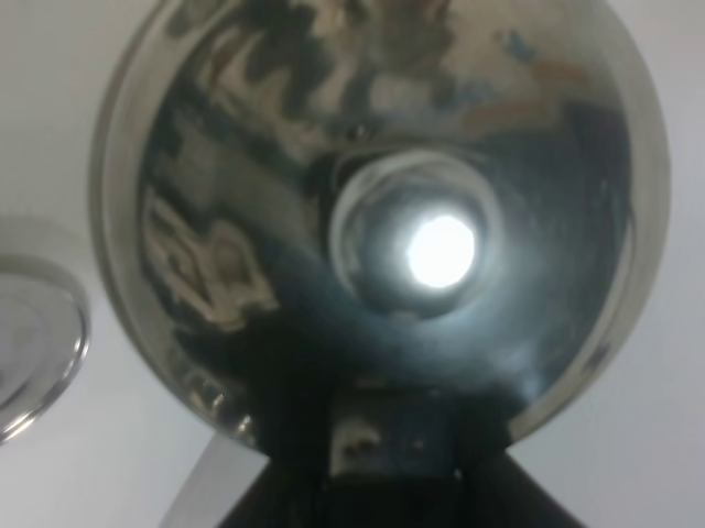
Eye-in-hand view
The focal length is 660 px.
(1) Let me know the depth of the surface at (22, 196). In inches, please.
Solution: around 8 inches
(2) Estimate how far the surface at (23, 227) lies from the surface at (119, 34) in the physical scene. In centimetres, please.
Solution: around 7 centimetres
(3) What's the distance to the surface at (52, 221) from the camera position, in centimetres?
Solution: around 22 centimetres
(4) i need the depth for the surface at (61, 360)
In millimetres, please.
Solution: around 271 millimetres
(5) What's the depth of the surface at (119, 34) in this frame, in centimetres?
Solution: around 19 centimetres
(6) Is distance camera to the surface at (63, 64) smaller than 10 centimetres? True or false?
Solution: false
